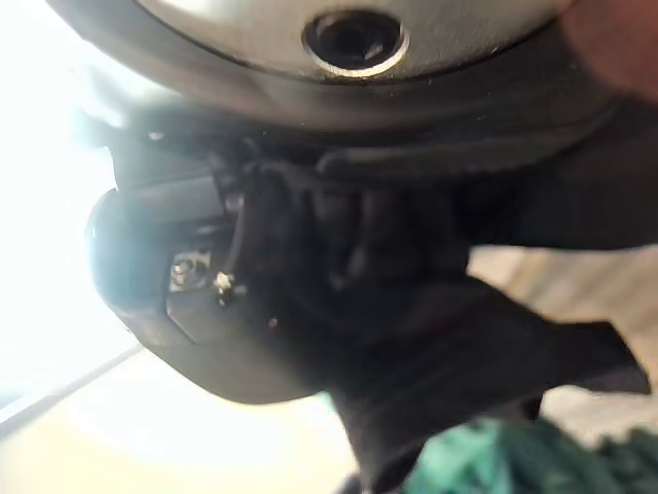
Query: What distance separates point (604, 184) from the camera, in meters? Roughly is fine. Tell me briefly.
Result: Around 0.08 m.
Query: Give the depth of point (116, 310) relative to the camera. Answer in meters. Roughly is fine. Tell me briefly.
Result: 0.06 m, roughly.
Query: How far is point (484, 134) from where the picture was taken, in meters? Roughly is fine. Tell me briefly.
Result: It's roughly 0.06 m from the lens.
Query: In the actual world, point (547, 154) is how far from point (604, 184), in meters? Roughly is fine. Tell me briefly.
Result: 0.03 m or so.
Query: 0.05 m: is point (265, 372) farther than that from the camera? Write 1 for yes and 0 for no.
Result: 1
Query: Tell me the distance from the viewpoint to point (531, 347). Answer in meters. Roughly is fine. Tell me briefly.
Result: The camera is 0.07 m from point (531, 347).
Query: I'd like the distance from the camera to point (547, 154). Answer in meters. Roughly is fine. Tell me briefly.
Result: Approximately 0.06 m.
